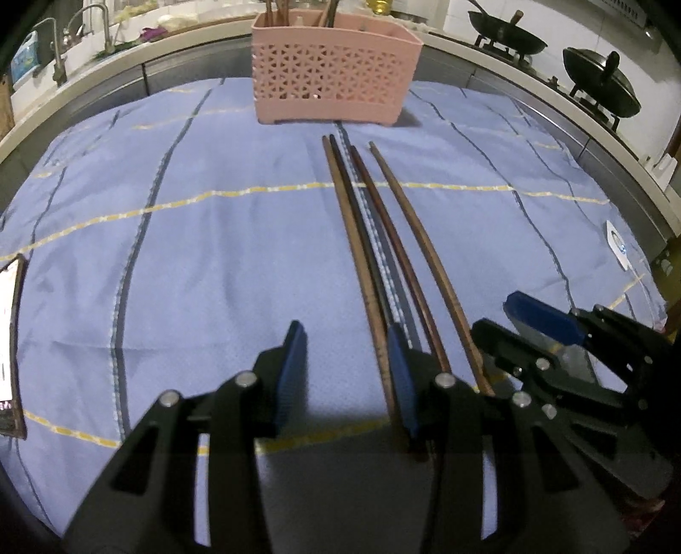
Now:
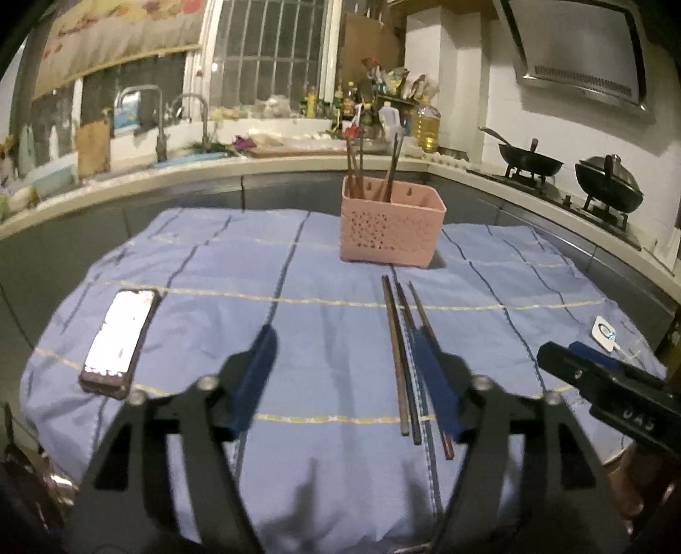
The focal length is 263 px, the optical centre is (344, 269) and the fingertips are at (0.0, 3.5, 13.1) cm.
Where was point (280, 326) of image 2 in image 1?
[151, 255]
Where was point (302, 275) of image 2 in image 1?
[195, 159]
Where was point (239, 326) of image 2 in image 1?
[99, 276]
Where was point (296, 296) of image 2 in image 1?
[181, 195]
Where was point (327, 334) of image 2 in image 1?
[228, 255]
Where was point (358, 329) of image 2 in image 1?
[286, 234]
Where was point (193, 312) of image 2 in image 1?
[49, 272]
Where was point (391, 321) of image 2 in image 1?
[346, 211]
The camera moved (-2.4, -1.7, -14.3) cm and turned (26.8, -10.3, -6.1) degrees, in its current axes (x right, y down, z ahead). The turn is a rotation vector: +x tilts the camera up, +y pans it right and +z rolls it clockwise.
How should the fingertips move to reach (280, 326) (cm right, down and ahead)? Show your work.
Match in image 1: (151, 255)
Lens distortion: too large to triangulate
Depth ≈ 28.0 cm
Right of the camera ≈ -7.1 cm
Down from the camera ≈ 6.3 cm
From the fingertips = (right, down, depth) - fingertips = (-7.1, 6.3, 28.0) - (0.0, 3.5, 13.1) = (-7.1, 2.8, 14.9) cm
Between the fingers? no
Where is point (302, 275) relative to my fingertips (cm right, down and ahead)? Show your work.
Match in image 1: (195, 159)
Lens distortion: too large to triangulate
Depth ≈ 36.7 cm
Right of the camera = (x - centre x) × depth / focal length = (302 - 344) × 36.7 / 263 = -5.9 cm
Down from the camera = (y - centre y) × depth / focal length = (275 - 269) × 36.7 / 263 = 0.8 cm
From the fingertips = (right, down, depth) - fingertips = (-5.9, 0.8, 36.7) - (0.0, 3.5, 13.1) = (-5.9, -2.7, 23.6) cm
Between the fingers? no
